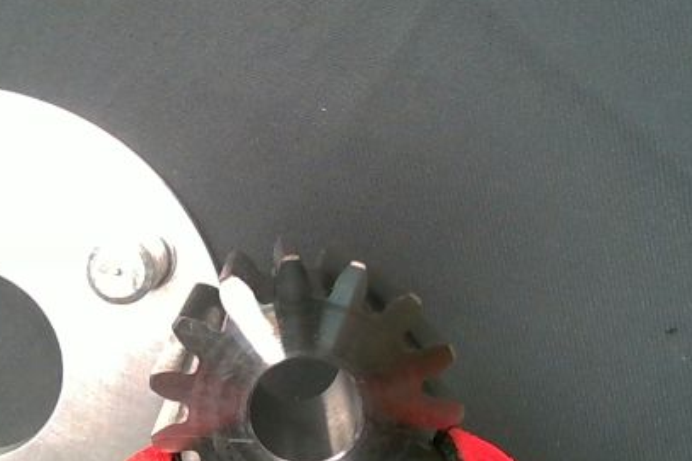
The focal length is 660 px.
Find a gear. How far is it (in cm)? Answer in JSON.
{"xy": [264, 337], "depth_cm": 8.3}
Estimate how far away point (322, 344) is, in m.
0.08
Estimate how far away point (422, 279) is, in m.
0.17
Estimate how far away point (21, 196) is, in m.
0.16
